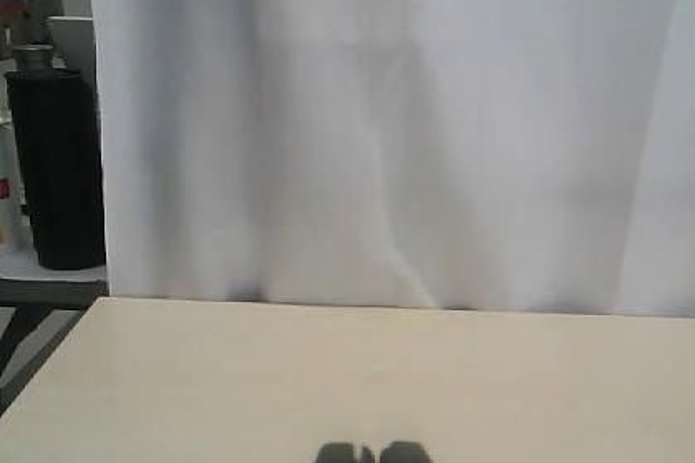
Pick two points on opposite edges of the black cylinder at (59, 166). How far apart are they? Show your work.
Real size: about 18.2 cm
Opposite edges: (47, 68), (72, 269)
Size in pixels = sqrt((72 - 47)^2 + (269 - 68)^2) = 203 px
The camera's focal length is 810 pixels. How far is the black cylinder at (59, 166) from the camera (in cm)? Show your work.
Distance from the camera = focal length * real size / size in pixels = 810 * 18.2 / 203 = 72.6 cm
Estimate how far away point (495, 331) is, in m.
0.655
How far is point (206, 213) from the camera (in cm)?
64.0
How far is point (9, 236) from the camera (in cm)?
79.1
